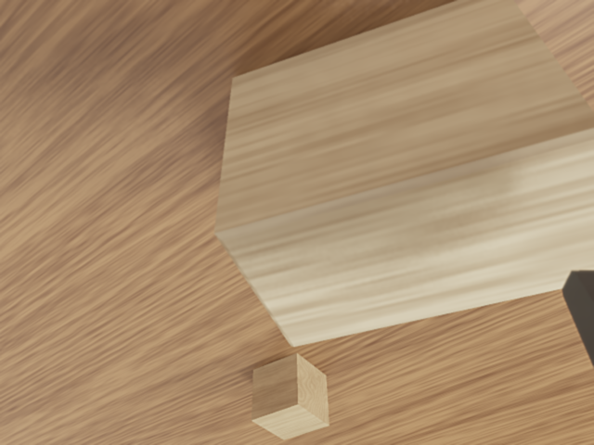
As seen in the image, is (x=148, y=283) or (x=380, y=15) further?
(x=148, y=283)

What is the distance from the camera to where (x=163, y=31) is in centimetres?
14.7

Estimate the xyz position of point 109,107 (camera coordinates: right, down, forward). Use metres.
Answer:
(-0.056, -0.034, 0.163)

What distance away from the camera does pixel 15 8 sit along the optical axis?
0.14 metres

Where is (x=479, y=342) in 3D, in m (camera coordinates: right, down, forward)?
(0.085, 0.056, 0.257)

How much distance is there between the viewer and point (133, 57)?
152 millimetres

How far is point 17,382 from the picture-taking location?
0.27m

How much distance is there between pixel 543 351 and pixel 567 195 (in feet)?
0.61

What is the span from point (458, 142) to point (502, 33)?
0.04 metres

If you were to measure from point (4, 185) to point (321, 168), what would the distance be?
0.407 ft

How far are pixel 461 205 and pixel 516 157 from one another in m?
0.01

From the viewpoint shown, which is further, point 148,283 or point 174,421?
point 174,421

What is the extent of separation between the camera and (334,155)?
11.6cm

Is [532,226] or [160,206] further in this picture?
[160,206]

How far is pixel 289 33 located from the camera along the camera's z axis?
0.485 ft

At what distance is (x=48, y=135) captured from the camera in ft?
0.56

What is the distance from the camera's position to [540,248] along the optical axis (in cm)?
11.5
